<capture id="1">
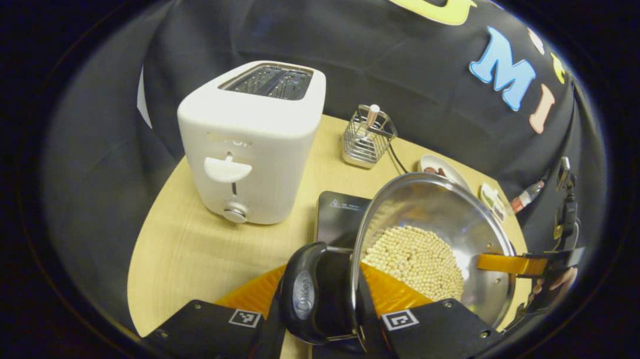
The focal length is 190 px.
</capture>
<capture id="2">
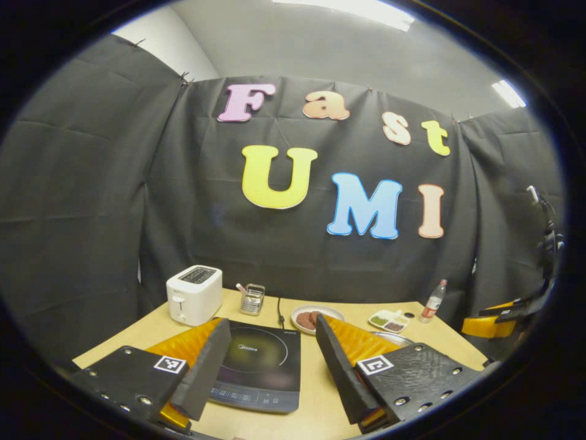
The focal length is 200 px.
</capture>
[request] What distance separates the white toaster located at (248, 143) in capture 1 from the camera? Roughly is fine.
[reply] The depth is 131 mm.
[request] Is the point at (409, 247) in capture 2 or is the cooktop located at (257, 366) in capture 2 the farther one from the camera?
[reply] It's the point at (409, 247) in capture 2.
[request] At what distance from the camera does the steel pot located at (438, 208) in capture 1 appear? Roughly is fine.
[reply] It's roughly 232 mm from the lens.
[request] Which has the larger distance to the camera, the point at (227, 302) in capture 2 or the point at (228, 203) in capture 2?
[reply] The point at (228, 203) in capture 2 is the more distant one.
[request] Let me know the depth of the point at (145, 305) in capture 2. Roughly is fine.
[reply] About 758 mm from the camera.
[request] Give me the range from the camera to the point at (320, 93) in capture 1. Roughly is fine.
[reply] That's 187 mm.
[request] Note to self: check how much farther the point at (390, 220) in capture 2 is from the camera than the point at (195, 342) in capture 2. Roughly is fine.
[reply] Looks like 812 mm.
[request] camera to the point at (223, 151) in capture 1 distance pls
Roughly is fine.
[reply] About 135 mm.
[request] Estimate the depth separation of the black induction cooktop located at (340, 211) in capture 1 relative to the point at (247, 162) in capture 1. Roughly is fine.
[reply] 84 mm more distance.
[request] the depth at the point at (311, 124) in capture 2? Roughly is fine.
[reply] Around 888 mm.
